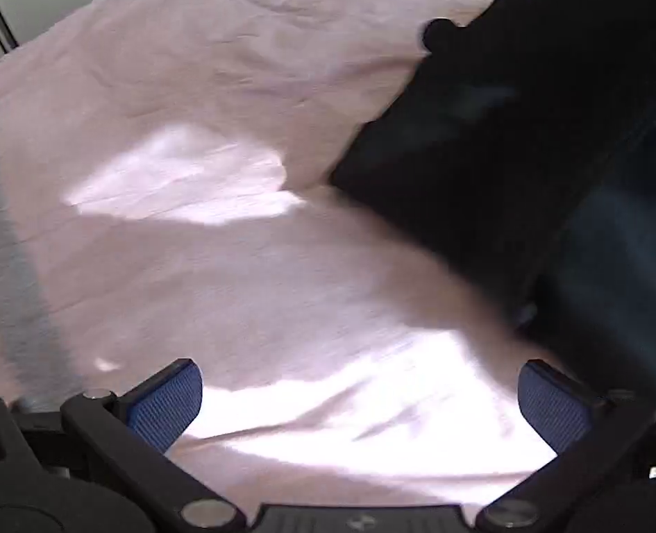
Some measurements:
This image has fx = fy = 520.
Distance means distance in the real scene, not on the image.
Q: What's the as-the-crow-flies distance from the point at 467,369 to the point at 572,263?
A: approximately 103 mm
Q: Of the point at 121,184 and the point at 298,373, which one is farther from the camera?
A: the point at 121,184
Q: Report the depth value at the point at 400,264.
A: approximately 363 mm
Q: Give an estimate of the distance between the point at 7,37 and the point at 121,343.
A: approximately 1648 mm
Q: Which one's nearer, the point at 7,37 or the point at 572,263?
A: the point at 572,263
Q: Between the point at 121,343 and the point at 467,369, which is at greater depth?
A: the point at 121,343
Q: Based on this photo, what's the distance between the point at 121,184 and the point at 298,373?
A: approximately 299 mm
